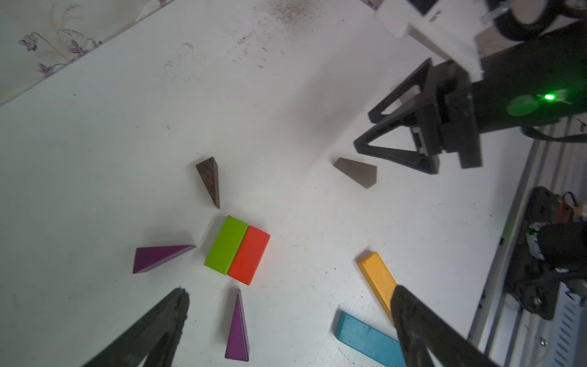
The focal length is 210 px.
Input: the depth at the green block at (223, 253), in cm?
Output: ~24.6 cm
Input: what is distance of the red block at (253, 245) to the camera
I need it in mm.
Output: ~253 mm
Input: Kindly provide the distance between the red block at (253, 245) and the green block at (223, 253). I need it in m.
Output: ~0.037 m
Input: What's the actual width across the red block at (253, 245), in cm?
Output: ~2.9 cm
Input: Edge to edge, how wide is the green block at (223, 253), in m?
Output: ~0.029 m
